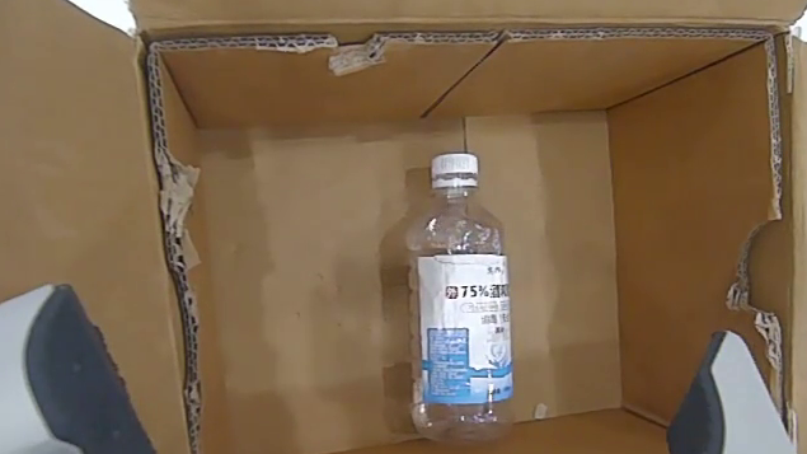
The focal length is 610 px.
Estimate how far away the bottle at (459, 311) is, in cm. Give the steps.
Physical span ≈ 17.9 cm
Edge pixels: (454, 154), (464, 440)
Span in pixels = √((464 - 454)² + (440 - 154)²) = 286 px
Depth = focal length × physical span / span in pixels = 610 × 17.9 / 286 = 38.2 cm
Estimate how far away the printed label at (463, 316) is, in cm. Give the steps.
Physical span ≈ 9.0 cm
Edge pixels: (461, 254), (468, 403)
Span in pixels = √((468 - 461)² + (403 - 254)²) = 149 px
Depth = focal length × physical span / span in pixels = 610 × 9.0 / 149 = 36.8 cm
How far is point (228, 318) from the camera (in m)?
0.394
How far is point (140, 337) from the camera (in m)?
0.214
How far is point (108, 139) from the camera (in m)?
0.205
